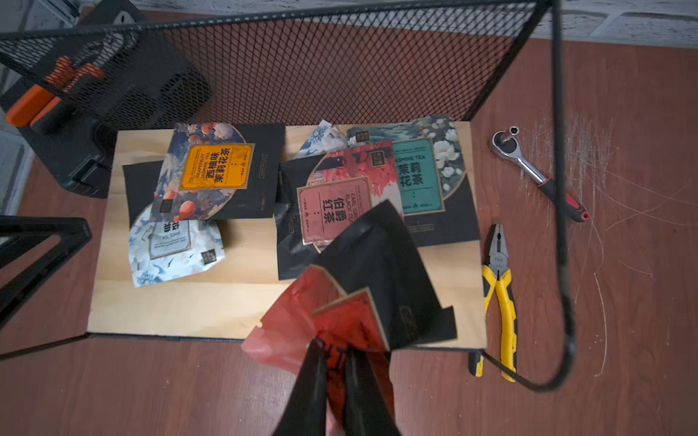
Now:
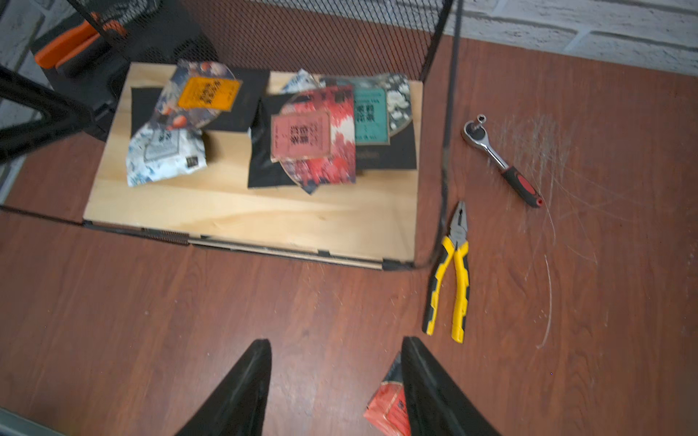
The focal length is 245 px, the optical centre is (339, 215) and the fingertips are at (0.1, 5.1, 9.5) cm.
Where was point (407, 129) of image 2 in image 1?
[462, 188]
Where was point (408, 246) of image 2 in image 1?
[480, 334]
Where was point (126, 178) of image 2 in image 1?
[131, 277]
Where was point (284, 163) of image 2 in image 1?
[320, 246]
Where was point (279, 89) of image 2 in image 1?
[299, 149]
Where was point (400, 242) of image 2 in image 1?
[470, 330]
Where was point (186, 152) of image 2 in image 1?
[200, 246]
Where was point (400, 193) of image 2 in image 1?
[459, 264]
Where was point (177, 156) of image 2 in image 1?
[190, 251]
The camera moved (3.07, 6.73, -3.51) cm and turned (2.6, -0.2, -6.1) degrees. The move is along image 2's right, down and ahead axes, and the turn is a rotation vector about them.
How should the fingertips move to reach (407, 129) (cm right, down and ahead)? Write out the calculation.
Match in image 1: (462, 188)
Lens distortion: small
Without the rotation = (462, 188) rotated by (-2.6, 0.2, 6.1) degrees = (464, 212)
Parallax in y = 212 - 129 = 83 px
Pixels from centre = 212 - 215 = -3 px
Depth = (focal length * move down - pixels from centre * move ahead) / parallax = (245 * 6.73 - (-3) * (-3.51)) / 83 = (1648.85 - 10.53) / 83 = 1638.32 / 83 = 19.7 cm
Right of the camera ≈ 5.5 cm
Down from the camera ≈ -6.4 cm
From the fingertips = (right, down, depth) - fingertips = (5.5, -6.4, 19.7) - (0.1, 5.1, 9.5) = (5.4, -11.5, 10.2) cm
Between the fingers? no
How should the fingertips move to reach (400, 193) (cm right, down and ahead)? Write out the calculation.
Match in image 1: (459, 264)
Lens distortion: small
Without the rotation = (459, 264) rotated by (-2.6, 0.2, 6.1) degrees = (455, 288)
Parallax in y = 288 - 193 = 95 px
Pixels from centre = 288 - 215 = 73 px
Depth = (focal length * move down - pixels from centre * move ahead) / parallax = (245 * 6.73 - 73 * (-3.51)) / 95 = (1648.85 - (-256.23)) / 95 = 1905.08 / 95 = 20.1 cm
Right of the camera = (x - centre x) * depth / focal length = (400 - 339) * 20.1 / 245 = 5.0 cm
Down from the camera = (y - centre y) * depth / focal length = (193 - 215) * 20.1 / 245 = -1.8 cm
From the fingertips = (right, down, depth) - fingertips = (5.0, -1.8, 20.1) - (0.1, 5.1, 9.5) = (4.9, -6.9, 10.6) cm
Between the fingers? no
